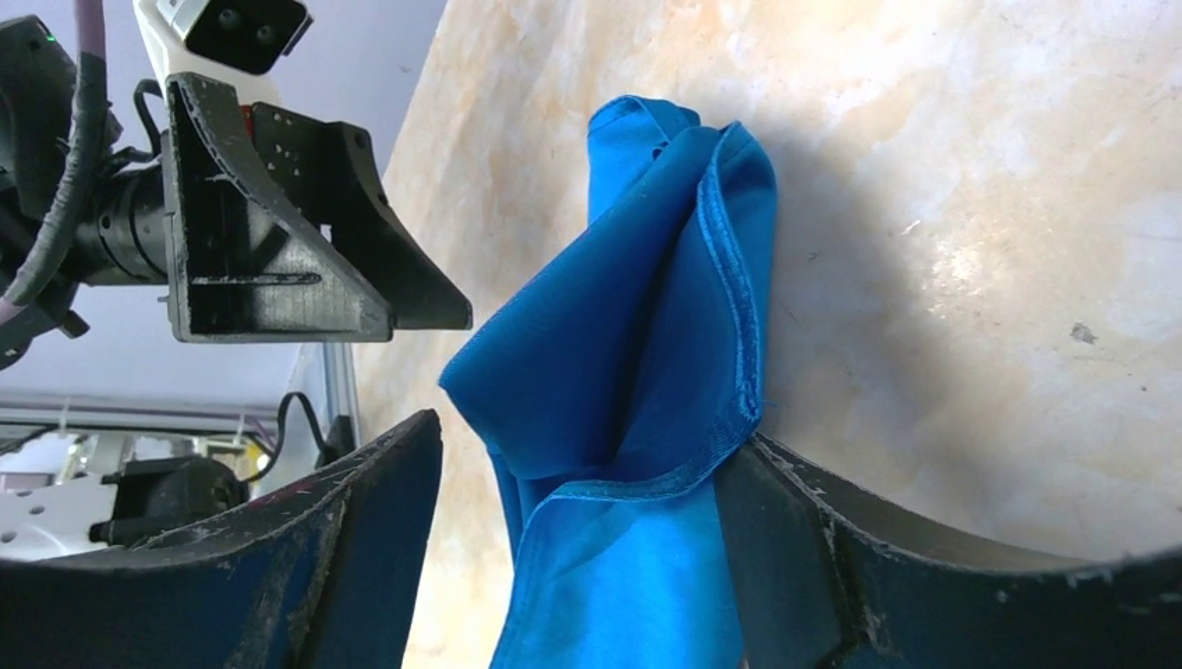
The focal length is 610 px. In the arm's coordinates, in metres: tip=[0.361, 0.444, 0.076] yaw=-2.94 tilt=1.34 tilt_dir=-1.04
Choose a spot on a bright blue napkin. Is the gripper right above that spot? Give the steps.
Bright blue napkin: pixel (601, 383)
Where the gripper would land: (575, 421)
Error right in the picture ≈ 0.002 m
Error up in the picture ≈ 0.010 m
Picture right, in the arm's axes = (cos(yaw), sin(yaw)) = (cos(-2.94), sin(-2.94)) = (-0.980, -0.200)
Picture up, in the arm's axes = (-sin(yaw), cos(yaw)) = (0.200, -0.980)
Move = error right × picture right + error up × picture up = 0.002 × (-0.980, -0.200) + 0.010 × (0.200, -0.980) = (0.000, -0.010) m
Goal = tip + move = (0.361, 0.444) + (0.000, -0.010) = (0.361, 0.434) m
Distance to move = √(0.000² + (-0.010)²) = 0.010 m
Lined up (within 0.02 m)? 0.010 < 0.02, so yes
